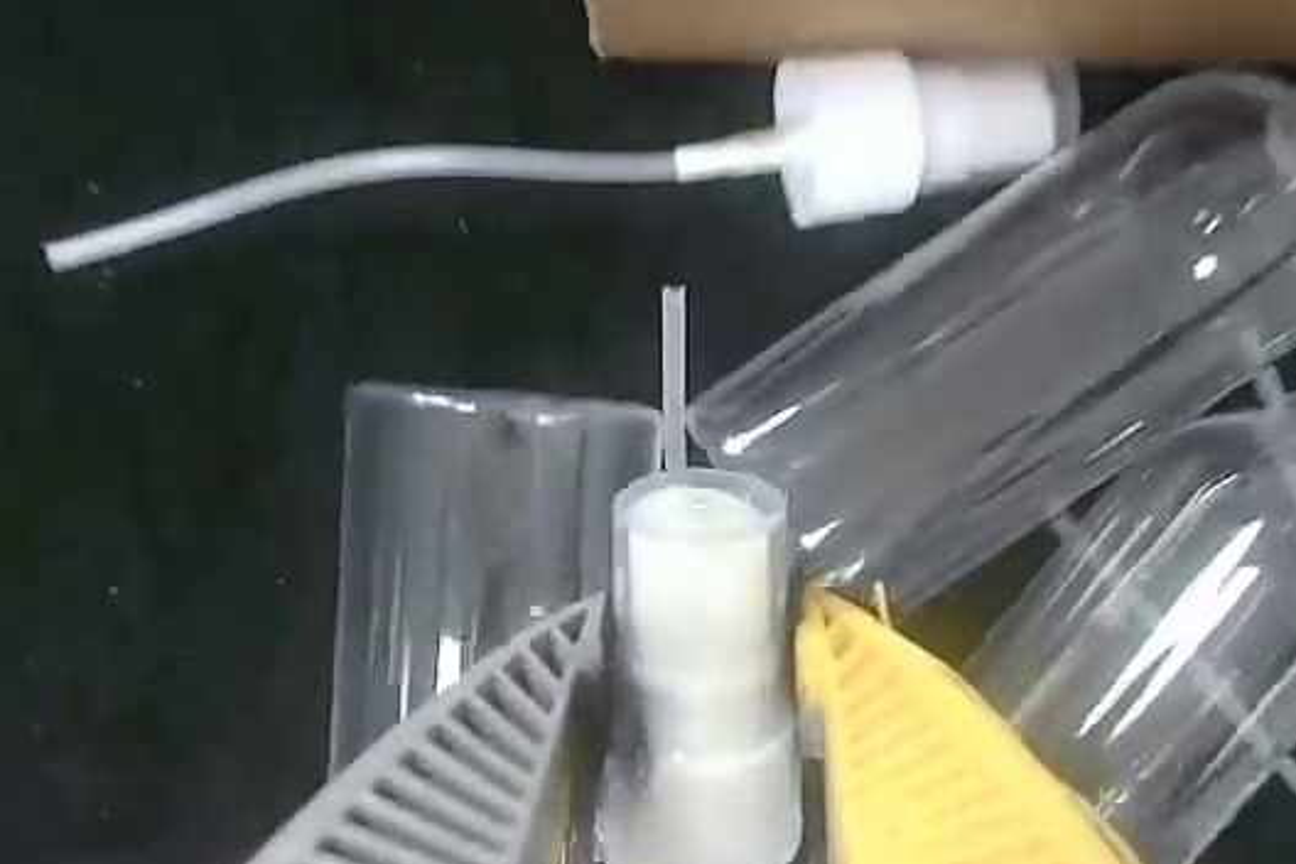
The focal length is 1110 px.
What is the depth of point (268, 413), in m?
0.19
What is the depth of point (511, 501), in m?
0.18
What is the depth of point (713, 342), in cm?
18.7
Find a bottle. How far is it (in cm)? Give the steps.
Location: (1000, 371)
Opposite edges: (1014, 184), (1177, 424)
Size in pixels = sqrt((1177 - 1014)^2 + (424 - 184)^2) = 290 px
Real size ≈ 4.6 cm
Depth = focal length * real size / size in pixels = 1110 * 4.6 / 290 = 17.6 cm
